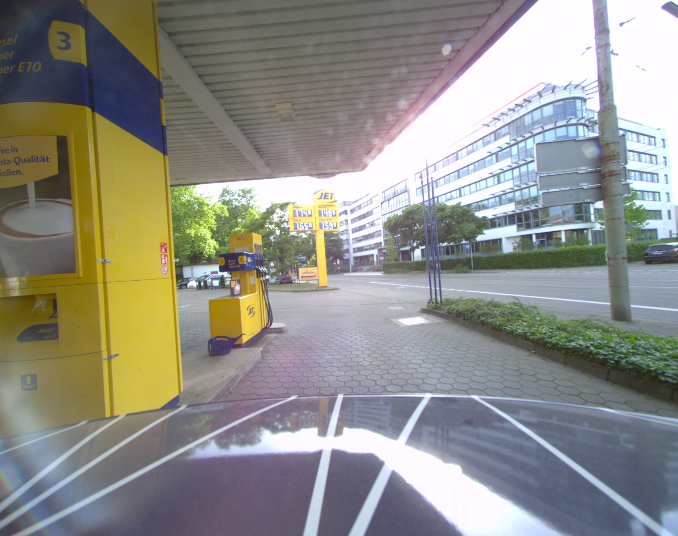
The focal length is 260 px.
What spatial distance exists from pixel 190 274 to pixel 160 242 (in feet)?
125

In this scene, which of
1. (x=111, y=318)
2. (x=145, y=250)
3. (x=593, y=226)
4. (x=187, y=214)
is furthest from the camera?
(x=187, y=214)

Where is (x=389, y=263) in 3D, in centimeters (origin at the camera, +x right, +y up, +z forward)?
(989, 91, 5009)

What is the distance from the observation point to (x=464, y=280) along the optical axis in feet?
69.1

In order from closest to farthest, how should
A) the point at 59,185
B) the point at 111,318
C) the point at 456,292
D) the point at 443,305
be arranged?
1. the point at 59,185
2. the point at 111,318
3. the point at 443,305
4. the point at 456,292

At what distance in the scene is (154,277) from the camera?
101 inches

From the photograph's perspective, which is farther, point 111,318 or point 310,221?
point 310,221

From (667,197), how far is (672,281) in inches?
2122

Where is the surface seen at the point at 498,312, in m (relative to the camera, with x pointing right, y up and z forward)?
(3.80, -1.06, 6.19)

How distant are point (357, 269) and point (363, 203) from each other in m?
19.2

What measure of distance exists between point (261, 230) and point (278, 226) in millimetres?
4492

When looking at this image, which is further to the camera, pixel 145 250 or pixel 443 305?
pixel 443 305

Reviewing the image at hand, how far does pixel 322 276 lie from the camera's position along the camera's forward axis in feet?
68.4

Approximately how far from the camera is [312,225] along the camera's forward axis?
2064 centimetres

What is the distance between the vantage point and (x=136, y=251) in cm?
237

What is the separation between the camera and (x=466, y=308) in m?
7.07

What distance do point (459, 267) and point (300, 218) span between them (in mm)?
20348

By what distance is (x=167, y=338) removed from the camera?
2.68 m

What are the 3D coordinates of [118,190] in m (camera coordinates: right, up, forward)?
(-1.88, 0.66, 2.24)

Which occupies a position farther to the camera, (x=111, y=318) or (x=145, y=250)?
(x=145, y=250)

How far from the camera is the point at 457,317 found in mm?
6478

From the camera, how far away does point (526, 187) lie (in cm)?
3344

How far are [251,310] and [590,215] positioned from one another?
135 ft
